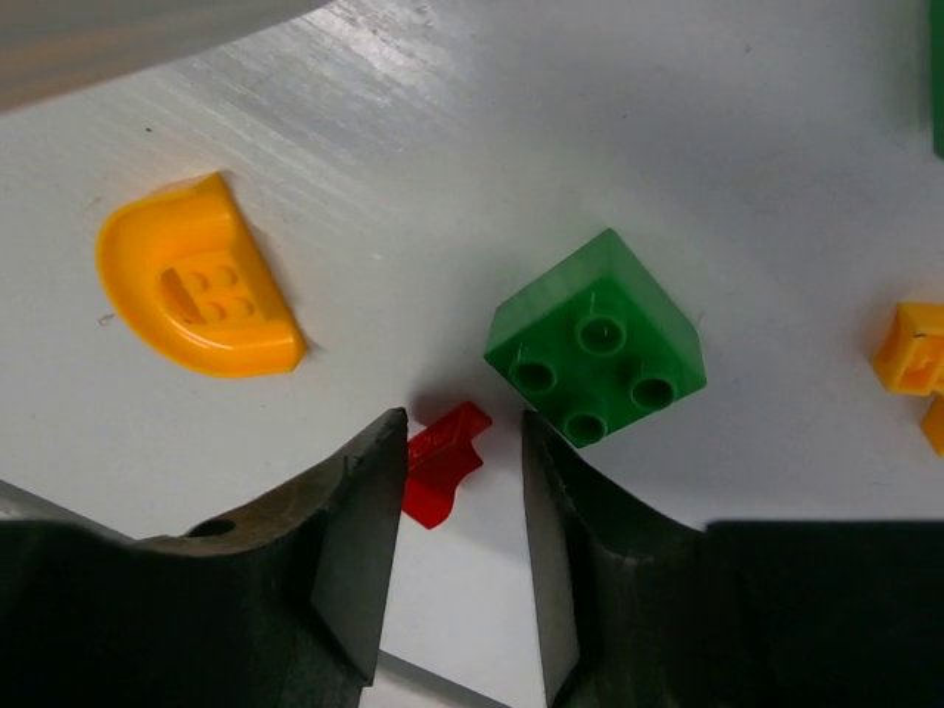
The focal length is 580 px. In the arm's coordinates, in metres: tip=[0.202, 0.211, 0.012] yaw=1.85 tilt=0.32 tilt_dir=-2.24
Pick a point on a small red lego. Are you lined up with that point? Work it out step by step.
Small red lego: at (443, 465)
Spot straight below the gripper: (463, 422)
Offset right in the image ≈ -0.002 m
Offset up in the image ≈ -0.005 m
Image right, in the arm's axes = (cos(yaw), sin(yaw)) = (cos(1.85), sin(1.85)) = (-0.276, 0.961)
Image up, in the arm's axes = (-sin(yaw), cos(yaw)) = (-0.961, -0.276)
Move = offset right × image right + offset up × image up = -0.002 × (-0.276, 0.961) + (-0.005) × (-0.961, -0.276) = (0.005, -0.001) m
Target = tip + move = (0.202, 0.211) + (0.005, -0.001) = (0.207, 0.210) m
Distance to move = √(0.005² + (-0.001)²) = 0.005 m
Lined up (within 0.02 m)? 0.005 < 0.02, so yes
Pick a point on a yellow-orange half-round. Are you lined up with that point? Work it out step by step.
Yellow-orange half-round: at (199, 295)
Spot straight below the gripper: (463, 422)
Offset right in the image ≈ -0.060 m
Offset up in the image ≈ 0.035 m
Image right, in the arm's axes = (cos(yaw), sin(yaw)) = (cos(1.85), sin(1.85)) = (-0.276, 0.961)
Image up, in the arm's axes = (-sin(yaw), cos(yaw)) = (-0.961, -0.276)
Move = offset right × image right + offset up × image up = -0.060 × (-0.276, 0.961) + 0.035 × (-0.961, -0.276) = (-0.017, -0.067) m
Target = tip + move = (0.202, 0.211) + (-0.017, -0.067) = (0.185, 0.144) m
Distance to move = √((-0.017)² + (-0.067)²) = 0.069 m
Lined up (within 0.02 m)? 0.069 ≥ 0.02, so no
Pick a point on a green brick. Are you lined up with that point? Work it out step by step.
Green brick: at (598, 359)
Spot straight below the gripper: (463, 422)
Offset right in the image ≈ 0.031 m
Offset up in the image ≈ 0.036 m
Image right, in the arm's axes = (cos(yaw), sin(yaw)) = (cos(1.85), sin(1.85)) = (-0.276, 0.961)
Image up, in the arm's axes = (-sin(yaw), cos(yaw)) = (-0.961, -0.276)
Move = offset right × image right + offset up × image up = 0.031 × (-0.276, 0.961) + 0.036 × (-0.961, -0.276) = (-0.043, 0.020) m
Target = tip + move = (0.202, 0.211) + (-0.043, 0.020) = (0.159, 0.231) m
Distance to move = √((-0.043)² + 0.020²) = 0.047 m
Lined up (within 0.02 m)? 0.047 ≥ 0.02, so no
